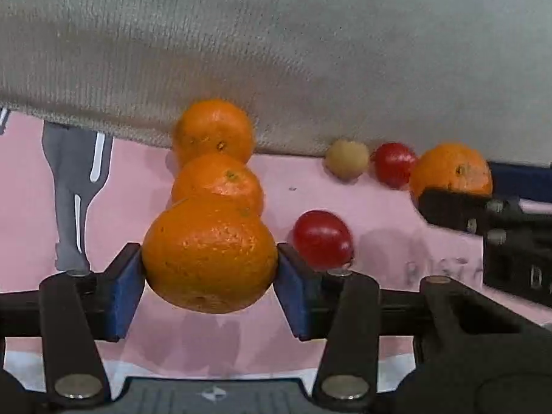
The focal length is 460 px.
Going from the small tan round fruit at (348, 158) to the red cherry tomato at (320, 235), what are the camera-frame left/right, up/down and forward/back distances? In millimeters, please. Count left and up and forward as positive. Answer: +31, -37, -58
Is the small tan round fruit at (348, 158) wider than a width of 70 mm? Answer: No
